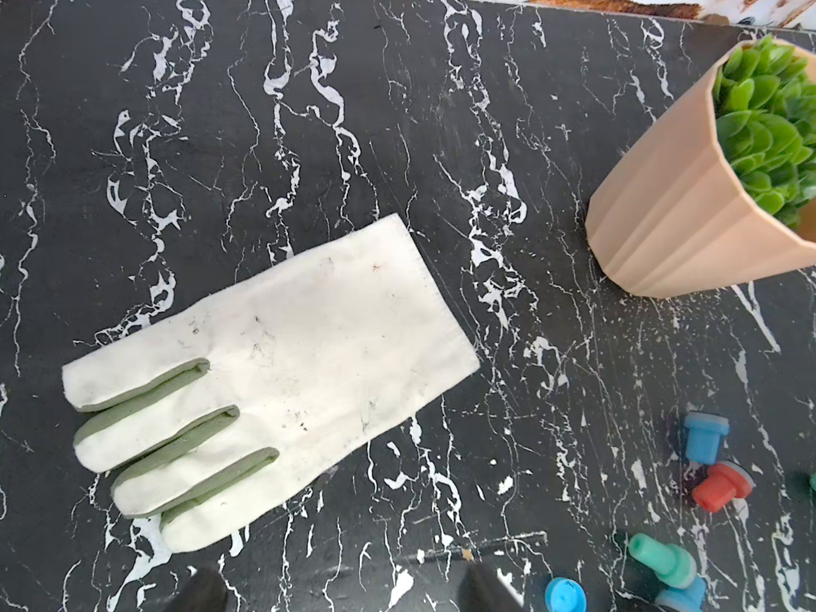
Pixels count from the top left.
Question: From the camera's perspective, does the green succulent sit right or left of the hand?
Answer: Right.

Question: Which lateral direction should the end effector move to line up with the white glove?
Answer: Left.

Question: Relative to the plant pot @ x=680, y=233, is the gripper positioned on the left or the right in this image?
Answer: Left.

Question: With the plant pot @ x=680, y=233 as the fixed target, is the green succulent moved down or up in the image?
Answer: Down.

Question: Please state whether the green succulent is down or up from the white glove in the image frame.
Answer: Up.

